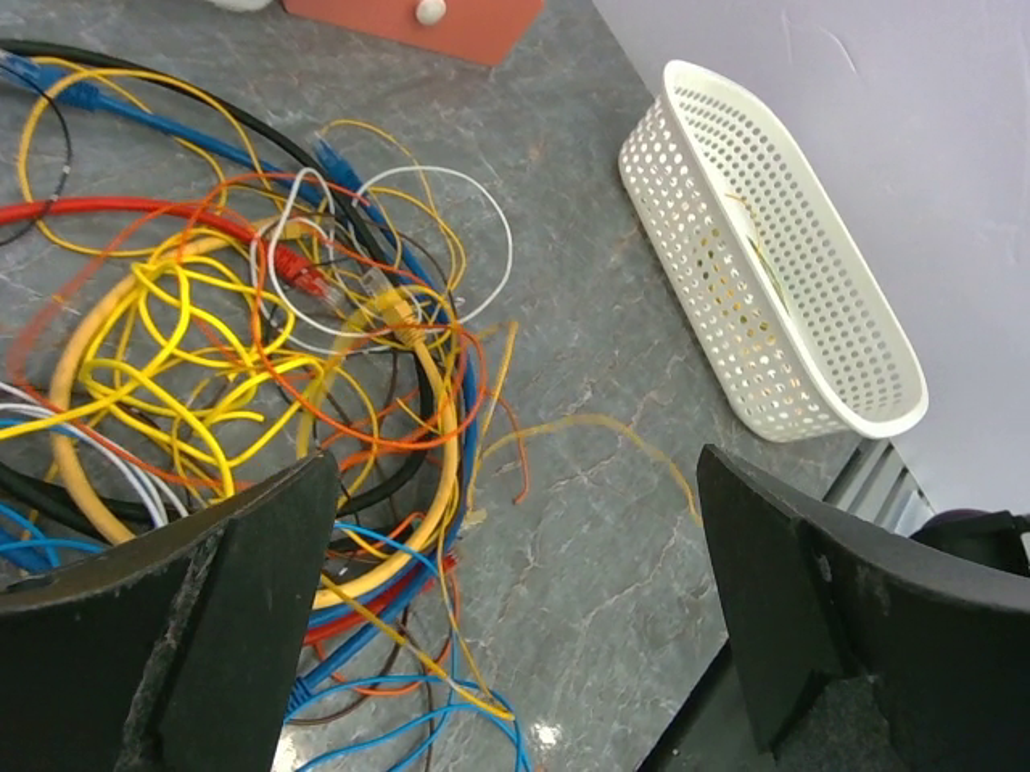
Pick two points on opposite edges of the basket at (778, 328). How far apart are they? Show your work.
Actual span ≈ 31.1 cm
Edge pixels: (664, 75), (849, 429)
Apparent span = √((849 − 664)² + (429 − 75)²) = 399 px
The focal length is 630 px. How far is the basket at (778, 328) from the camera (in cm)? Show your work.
Distance from the camera = focal length × actual span ÷ apparent span = 630 × 31.1 ÷ 399 = 49.1 cm
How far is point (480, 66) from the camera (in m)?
0.51
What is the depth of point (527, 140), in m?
0.50
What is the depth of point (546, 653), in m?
0.31
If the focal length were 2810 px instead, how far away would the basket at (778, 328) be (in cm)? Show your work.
Distance from the camera = focal length × actual span ÷ apparent span = 2810 × 31.1 ÷ 399 = 219.0 cm
